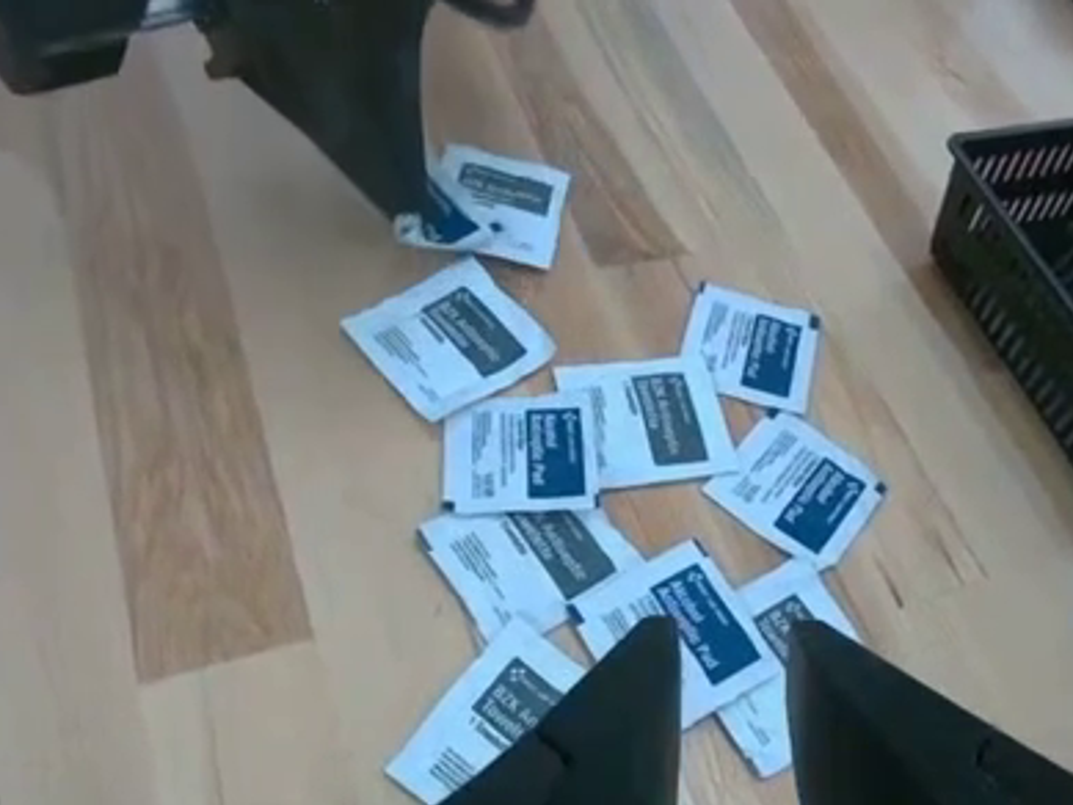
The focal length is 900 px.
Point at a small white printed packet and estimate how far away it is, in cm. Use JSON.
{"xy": [522, 442], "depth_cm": 29.9}
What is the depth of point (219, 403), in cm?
28.5
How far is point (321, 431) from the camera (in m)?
0.288
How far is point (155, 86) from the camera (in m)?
0.345
